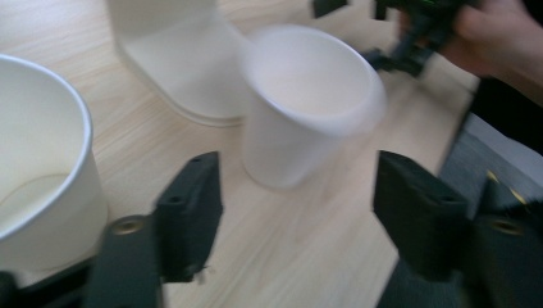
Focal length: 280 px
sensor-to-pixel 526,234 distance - 6.2 centimetres
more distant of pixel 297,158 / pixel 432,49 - pixel 432,49
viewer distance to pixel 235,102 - 22.9 centimetres
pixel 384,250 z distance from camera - 21.1 centimetres
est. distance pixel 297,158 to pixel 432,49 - 16.9 centimetres
